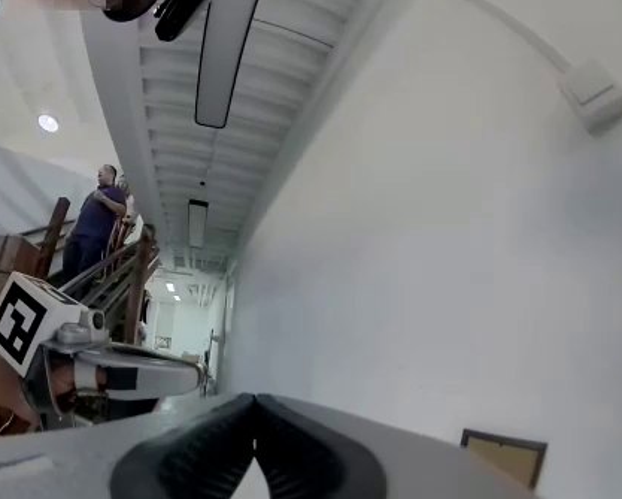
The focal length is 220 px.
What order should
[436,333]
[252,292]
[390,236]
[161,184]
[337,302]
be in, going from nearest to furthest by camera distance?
1. [436,333]
2. [390,236]
3. [337,302]
4. [252,292]
5. [161,184]

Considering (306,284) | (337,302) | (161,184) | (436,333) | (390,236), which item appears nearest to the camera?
(436,333)

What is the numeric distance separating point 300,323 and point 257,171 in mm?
1816

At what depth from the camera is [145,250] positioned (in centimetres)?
254.0

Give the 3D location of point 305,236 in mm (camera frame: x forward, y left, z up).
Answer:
(1202, 30, 67)

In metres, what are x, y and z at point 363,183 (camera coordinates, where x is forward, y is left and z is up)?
(0.819, -0.189, 0.236)

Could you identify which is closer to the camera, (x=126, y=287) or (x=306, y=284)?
(x=306, y=284)

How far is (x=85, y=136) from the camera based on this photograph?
2242 mm

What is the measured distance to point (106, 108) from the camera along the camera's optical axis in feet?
3.585

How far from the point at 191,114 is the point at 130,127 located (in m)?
0.510

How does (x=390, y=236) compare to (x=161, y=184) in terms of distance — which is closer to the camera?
(x=390, y=236)

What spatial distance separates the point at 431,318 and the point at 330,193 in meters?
0.703

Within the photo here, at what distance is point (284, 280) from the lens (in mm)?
1351

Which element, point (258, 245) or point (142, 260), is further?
point (142, 260)

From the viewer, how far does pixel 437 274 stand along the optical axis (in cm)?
49.3

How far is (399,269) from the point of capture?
1.957 ft

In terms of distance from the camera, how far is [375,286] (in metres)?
0.662

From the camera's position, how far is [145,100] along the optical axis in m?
1.362

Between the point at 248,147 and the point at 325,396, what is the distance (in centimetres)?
206.4

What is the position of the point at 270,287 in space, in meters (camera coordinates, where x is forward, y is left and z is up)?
(1.592, 0.285, -0.273)

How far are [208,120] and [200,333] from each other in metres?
4.089

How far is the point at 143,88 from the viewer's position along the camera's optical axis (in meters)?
1.269

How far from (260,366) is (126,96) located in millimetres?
2156
